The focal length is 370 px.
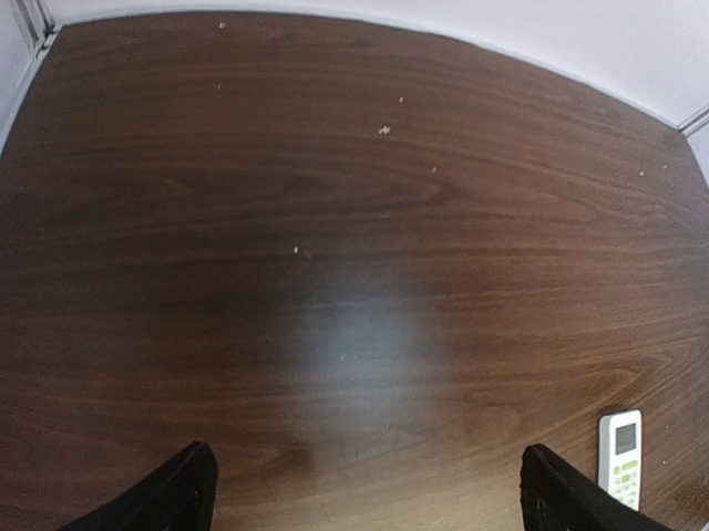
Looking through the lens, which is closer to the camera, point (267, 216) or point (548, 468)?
point (548, 468)

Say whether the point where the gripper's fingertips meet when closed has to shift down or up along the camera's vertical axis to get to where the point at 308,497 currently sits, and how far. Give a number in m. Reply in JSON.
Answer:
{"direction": "down", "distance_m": 0.091}

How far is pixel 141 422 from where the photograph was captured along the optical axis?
7.84 inches

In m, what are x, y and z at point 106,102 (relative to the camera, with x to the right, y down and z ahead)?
(-0.232, -0.158, 0.256)

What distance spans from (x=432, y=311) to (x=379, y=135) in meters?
0.160

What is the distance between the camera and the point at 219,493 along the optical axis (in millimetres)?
199

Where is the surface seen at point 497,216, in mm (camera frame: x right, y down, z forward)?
(122, -55, 320)

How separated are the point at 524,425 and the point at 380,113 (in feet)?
0.983

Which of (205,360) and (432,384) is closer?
(205,360)

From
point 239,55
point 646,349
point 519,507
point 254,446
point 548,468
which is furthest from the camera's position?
point 646,349

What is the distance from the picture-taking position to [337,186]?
0.286 m

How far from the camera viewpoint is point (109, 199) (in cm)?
23.4

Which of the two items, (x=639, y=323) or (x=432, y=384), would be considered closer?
(x=432, y=384)

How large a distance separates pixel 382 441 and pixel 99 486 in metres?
0.198

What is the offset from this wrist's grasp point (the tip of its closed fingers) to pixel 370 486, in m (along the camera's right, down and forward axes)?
(0.004, 0.088, 0.132)

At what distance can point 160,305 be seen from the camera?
0.737 feet

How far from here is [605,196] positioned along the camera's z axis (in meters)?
0.383

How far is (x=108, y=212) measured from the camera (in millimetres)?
231

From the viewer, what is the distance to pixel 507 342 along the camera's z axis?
0.932 ft

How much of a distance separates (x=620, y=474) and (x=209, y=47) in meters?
0.573

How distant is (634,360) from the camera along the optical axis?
0.321 m

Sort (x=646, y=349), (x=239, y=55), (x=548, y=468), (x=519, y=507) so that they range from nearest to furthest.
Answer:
(x=548, y=468)
(x=519, y=507)
(x=239, y=55)
(x=646, y=349)

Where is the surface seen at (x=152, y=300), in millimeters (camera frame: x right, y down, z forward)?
(-143, 16, 224)

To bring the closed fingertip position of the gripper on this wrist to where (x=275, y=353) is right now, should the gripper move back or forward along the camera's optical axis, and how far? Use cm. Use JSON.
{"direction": "forward", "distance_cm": 14.3}

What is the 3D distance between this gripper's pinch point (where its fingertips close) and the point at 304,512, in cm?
15.9

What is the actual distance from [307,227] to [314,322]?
70 mm

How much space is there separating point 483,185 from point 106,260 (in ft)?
1.051
